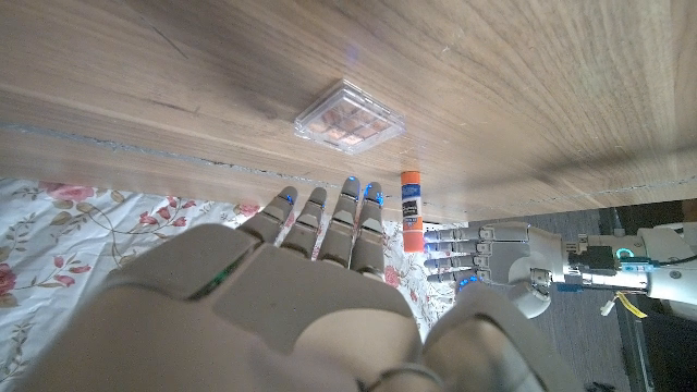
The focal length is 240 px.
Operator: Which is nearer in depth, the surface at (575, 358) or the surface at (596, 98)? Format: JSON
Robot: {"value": "surface at (596, 98)"}
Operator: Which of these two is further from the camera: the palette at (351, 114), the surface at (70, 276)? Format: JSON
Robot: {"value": "surface at (70, 276)"}
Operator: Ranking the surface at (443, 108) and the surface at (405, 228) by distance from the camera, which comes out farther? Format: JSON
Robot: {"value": "surface at (405, 228)"}
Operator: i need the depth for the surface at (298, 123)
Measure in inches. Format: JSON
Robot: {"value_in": 8.2}
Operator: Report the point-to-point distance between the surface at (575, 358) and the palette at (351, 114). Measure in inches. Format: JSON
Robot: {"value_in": 79.0}
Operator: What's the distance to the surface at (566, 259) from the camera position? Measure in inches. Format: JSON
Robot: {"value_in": 12.3}
